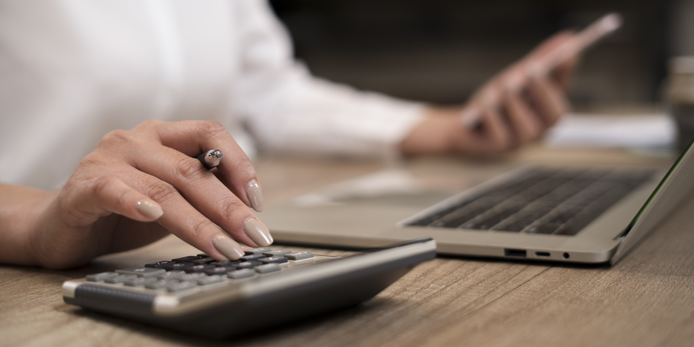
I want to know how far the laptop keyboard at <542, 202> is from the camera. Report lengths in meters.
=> 0.570 m
